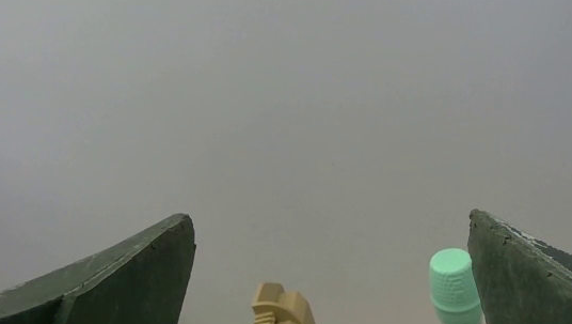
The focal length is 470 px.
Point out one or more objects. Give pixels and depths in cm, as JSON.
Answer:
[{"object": "mint green microphone", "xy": [455, 293], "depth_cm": 36.4}]

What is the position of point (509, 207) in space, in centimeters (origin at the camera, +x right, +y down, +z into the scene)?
(35.1, 7.2, 69.4)

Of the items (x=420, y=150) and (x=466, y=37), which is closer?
(x=466, y=37)

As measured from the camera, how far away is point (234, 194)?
787 millimetres

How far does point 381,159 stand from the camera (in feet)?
2.329

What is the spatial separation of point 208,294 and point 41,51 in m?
0.497

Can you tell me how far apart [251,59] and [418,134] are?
0.900 ft

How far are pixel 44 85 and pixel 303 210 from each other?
1.537 feet

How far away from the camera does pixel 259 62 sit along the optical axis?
698 mm

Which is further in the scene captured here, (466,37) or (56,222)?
(56,222)

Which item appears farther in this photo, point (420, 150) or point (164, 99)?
point (164, 99)

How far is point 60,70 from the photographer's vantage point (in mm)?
775

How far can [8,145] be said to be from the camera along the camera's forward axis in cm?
85.1

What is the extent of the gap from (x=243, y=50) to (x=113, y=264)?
2.036 ft

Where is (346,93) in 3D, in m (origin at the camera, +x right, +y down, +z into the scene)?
(0.091, -0.101, 0.685)

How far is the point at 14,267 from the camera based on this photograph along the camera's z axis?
95.7cm

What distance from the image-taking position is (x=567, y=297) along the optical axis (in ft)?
0.281

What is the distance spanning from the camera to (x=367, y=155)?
2.335 ft
